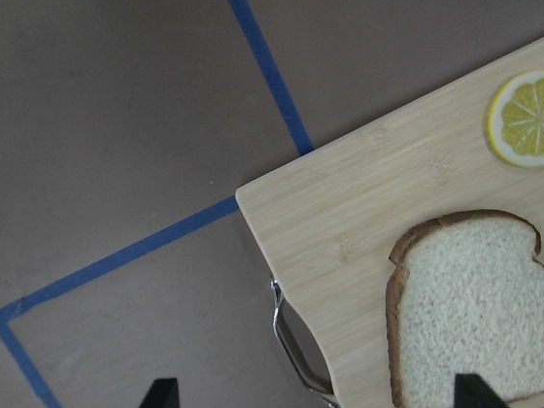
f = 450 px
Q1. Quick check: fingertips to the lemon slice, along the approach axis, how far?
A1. roughly 12.2 centimeters

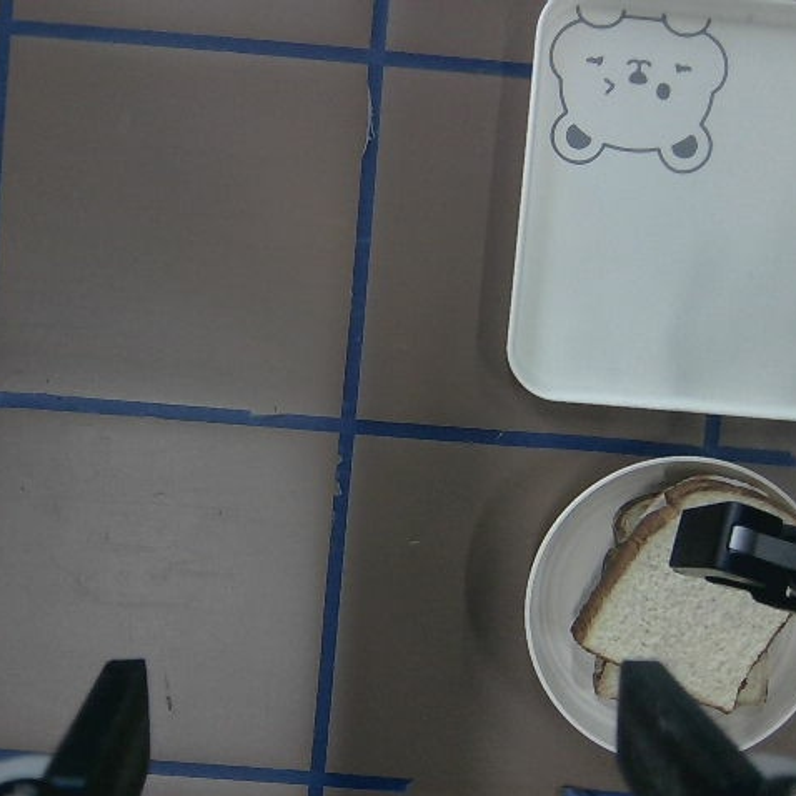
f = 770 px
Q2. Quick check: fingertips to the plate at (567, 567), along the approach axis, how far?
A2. roughly 33.5 centimeters

